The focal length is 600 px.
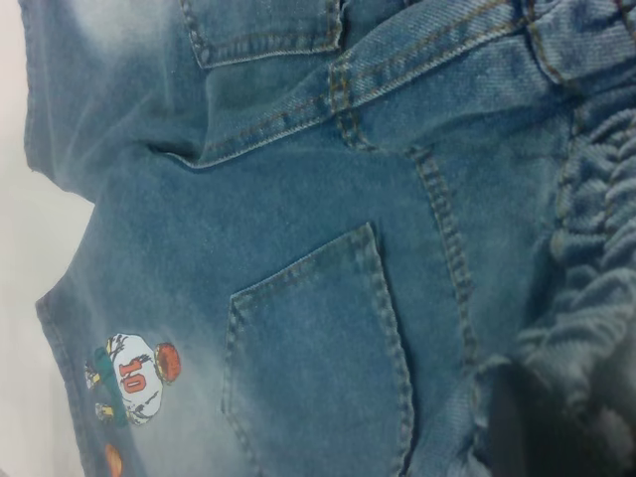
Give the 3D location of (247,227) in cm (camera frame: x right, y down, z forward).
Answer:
(-3.4, -0.9, 31.5)

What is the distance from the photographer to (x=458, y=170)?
0.242m

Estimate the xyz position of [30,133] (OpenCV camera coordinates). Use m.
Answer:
(-0.225, -0.088, 0.485)

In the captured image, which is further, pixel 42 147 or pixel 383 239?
pixel 42 147

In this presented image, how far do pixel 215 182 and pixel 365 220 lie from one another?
0.325 feet

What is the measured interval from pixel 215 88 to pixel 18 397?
1.450 ft

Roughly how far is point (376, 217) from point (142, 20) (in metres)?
0.198

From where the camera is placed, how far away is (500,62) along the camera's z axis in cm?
21.5

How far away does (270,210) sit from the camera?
1.008ft

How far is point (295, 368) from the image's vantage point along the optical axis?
299 millimetres

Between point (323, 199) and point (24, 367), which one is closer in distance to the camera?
point (323, 199)

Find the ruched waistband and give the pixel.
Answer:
(596, 249)

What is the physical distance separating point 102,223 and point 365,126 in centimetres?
21.0

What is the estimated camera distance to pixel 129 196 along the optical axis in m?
0.373

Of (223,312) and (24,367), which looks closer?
(223,312)

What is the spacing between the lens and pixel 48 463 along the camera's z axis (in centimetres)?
56.2

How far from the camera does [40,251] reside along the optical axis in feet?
1.900

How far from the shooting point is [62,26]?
0.414m
